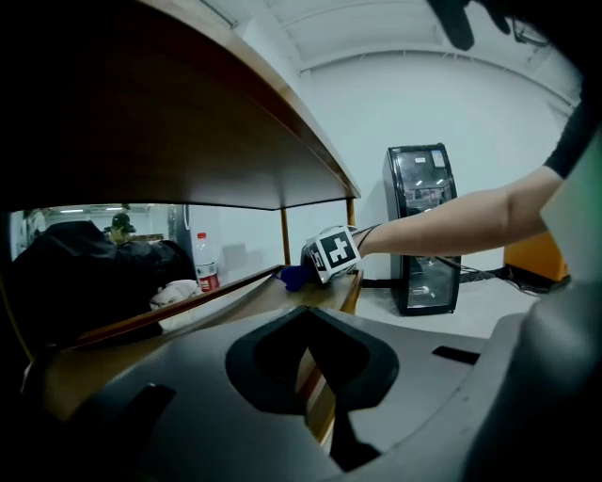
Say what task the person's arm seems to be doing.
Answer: handling a blue item on a shelf
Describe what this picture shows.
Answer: A wide-angle view past a dark gripper shows a person's arm with a black-and-white marker at the hand reaching onto a wooden shelf, with a bottle and a black glass-fronted cabinet against a white wall.
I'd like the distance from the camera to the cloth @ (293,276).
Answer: Roughly 33.7 cm.
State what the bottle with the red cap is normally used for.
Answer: holding a drink
